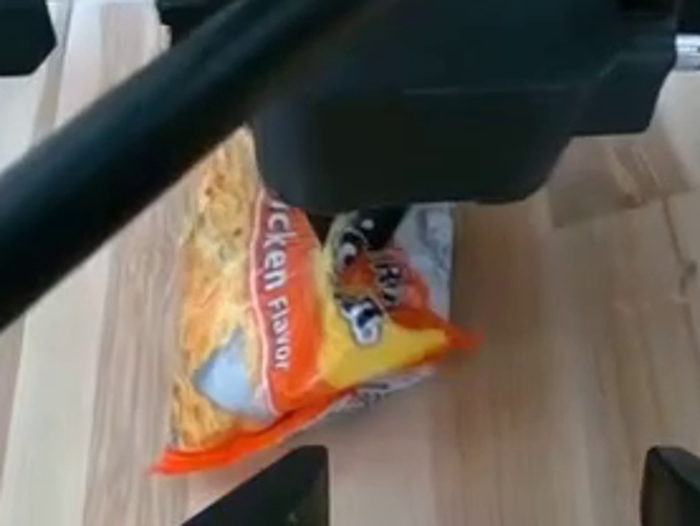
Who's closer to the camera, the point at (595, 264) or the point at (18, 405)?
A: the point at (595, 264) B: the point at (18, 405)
A
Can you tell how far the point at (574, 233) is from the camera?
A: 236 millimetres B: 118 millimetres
A
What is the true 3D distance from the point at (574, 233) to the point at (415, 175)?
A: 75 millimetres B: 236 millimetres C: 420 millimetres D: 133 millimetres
D
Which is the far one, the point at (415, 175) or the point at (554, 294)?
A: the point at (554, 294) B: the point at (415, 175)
A
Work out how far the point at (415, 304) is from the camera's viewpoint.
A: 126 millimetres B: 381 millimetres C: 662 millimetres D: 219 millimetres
D
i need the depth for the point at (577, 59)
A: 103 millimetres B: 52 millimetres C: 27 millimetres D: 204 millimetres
A
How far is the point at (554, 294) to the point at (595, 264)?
14 millimetres
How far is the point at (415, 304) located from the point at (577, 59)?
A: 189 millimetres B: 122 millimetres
B
